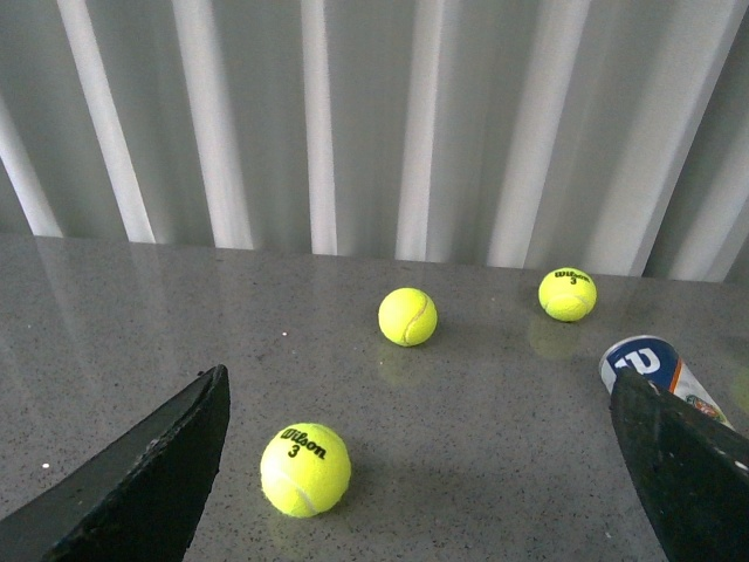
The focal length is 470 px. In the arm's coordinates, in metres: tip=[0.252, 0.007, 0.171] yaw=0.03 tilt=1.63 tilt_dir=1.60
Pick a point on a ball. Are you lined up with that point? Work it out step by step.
Ball: at (304, 471)
Spot straight below the gripper: below the image
Error right in the image ≈ -0.051 m
Error up in the image ≈ 0.155 m
Image right, in the arm's axes = (cos(yaw), sin(yaw)) = (cos(0.03), sin(0.03)) = (1.000, 0.030)
Image up, in the arm's axes = (-sin(yaw), cos(yaw)) = (-0.030, 1.000)
Move = error right × image right + error up × image up = -0.051 × (1.000, 0.030) + 0.155 × (-0.030, 1.000) = (-0.056, 0.153) m
New position = tip + move = (0.252, 0.007) + (-0.056, 0.153) = (0.196, 0.160) m
Length of the move = √((-0.056)² + 0.153²) = 0.163 m
Lined up (within 0.02 m)? 0.163 ≥ 0.02, so no
